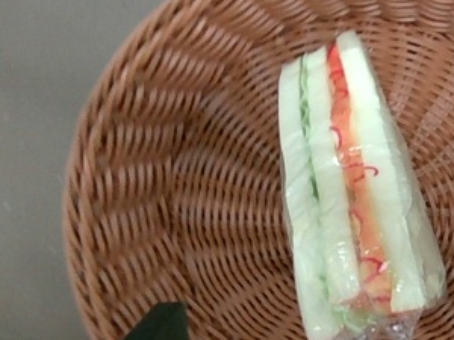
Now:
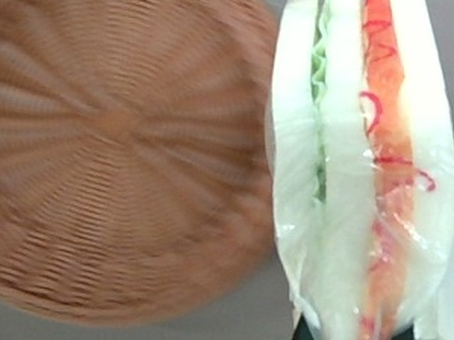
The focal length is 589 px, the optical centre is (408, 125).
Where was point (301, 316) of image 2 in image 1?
on the gripper
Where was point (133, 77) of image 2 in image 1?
hidden
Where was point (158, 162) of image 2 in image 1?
hidden
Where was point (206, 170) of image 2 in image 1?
out of view
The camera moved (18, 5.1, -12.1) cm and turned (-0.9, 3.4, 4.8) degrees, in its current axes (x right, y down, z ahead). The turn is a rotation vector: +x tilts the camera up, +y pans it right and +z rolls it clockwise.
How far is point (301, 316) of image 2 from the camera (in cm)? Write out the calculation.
In image 1: it moves with the camera, so can't triangulate
Depth by eye ~ 13.6 cm
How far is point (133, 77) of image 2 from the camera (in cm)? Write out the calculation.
In image 1: hidden, so can't triangulate
Depth by eye ~ 45.0 cm
